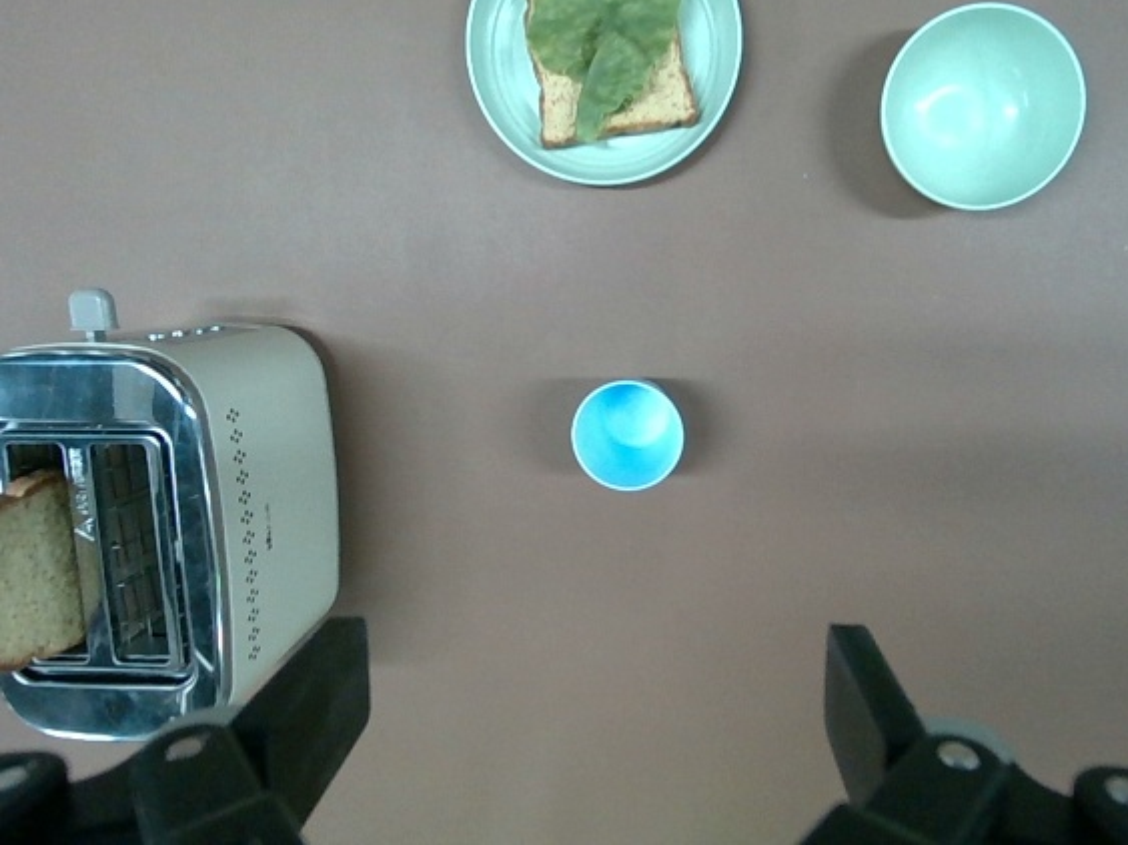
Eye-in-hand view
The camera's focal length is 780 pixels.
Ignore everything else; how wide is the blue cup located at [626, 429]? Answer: 8.4 cm
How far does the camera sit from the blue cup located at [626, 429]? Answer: 61.5 cm
